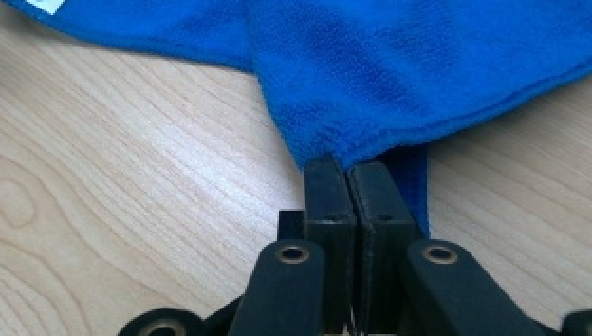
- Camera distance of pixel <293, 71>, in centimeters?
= 15.9
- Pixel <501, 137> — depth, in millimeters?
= 149
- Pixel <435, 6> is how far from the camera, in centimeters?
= 17.3
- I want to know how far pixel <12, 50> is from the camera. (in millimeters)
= 184
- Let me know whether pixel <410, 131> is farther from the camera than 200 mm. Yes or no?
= no
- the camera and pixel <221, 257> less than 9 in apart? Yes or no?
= yes
